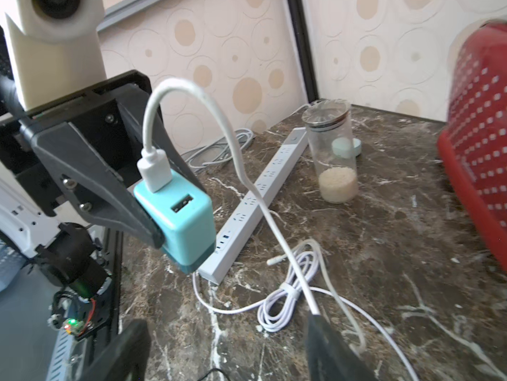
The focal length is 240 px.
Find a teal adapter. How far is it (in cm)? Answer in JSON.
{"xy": [178, 205], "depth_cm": 12.0}
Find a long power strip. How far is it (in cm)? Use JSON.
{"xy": [235, 232], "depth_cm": 43.3}
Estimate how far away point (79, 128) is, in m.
0.143
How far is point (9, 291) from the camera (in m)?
0.661
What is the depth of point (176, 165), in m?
0.141
